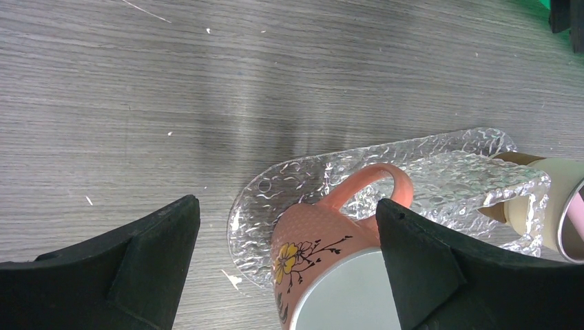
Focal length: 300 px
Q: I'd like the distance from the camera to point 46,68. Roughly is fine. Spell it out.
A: Seventeen centimetres.
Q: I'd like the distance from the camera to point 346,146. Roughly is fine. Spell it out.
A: Twenty-four centimetres.
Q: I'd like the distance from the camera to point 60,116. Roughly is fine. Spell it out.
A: Eighteen centimetres.
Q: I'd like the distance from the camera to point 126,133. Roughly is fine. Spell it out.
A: Nineteen centimetres.
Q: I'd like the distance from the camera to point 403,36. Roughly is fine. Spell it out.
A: Twenty-three centimetres.
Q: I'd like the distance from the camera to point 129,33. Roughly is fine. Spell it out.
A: Eighteen centimetres.
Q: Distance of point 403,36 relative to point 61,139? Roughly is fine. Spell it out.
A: Twenty-five centimetres.
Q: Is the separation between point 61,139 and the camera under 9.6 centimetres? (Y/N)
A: N.
